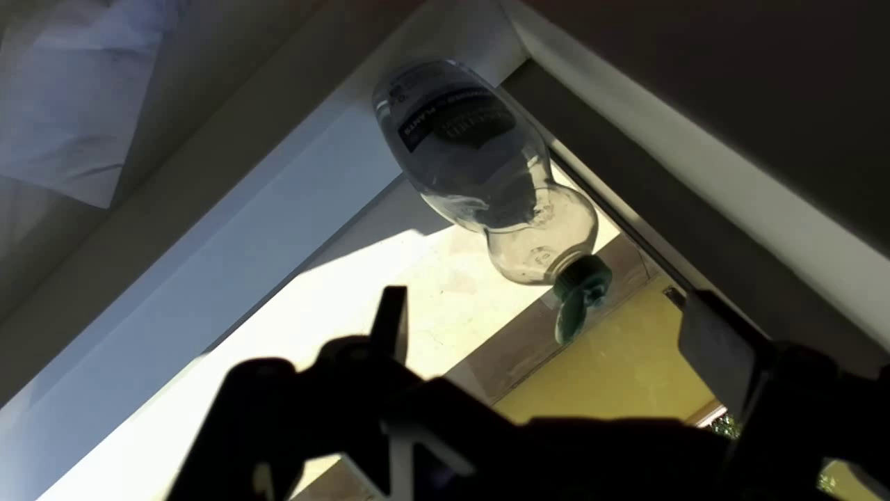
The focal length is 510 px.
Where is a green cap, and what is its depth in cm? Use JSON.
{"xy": [585, 279], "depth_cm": 25.8}
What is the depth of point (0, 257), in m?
0.435
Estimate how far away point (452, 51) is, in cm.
38.2
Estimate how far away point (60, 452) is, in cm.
48.6
